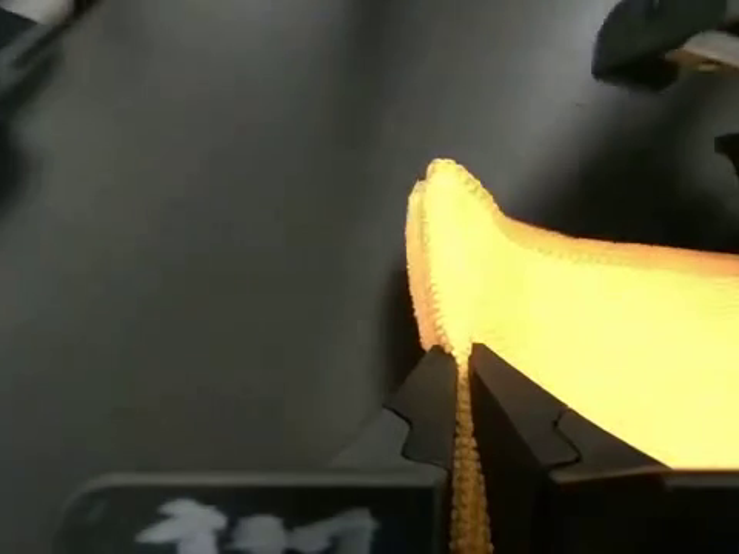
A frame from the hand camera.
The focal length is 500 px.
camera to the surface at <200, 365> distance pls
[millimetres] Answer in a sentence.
The surface at <200, 365> has a depth from the camera of 140 millimetres.

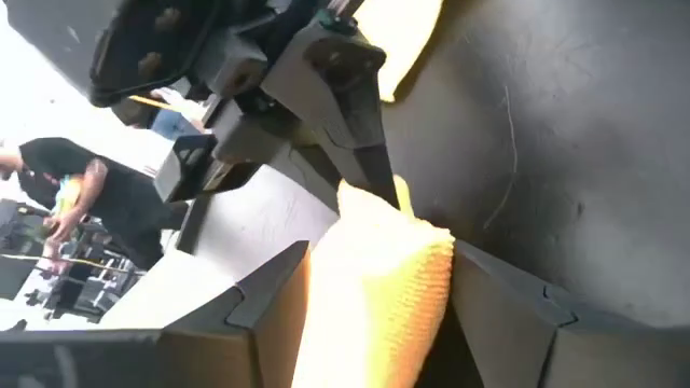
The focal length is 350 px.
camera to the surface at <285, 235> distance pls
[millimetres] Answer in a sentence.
The surface at <285, 235> has a depth from the camera of 302 millimetres.

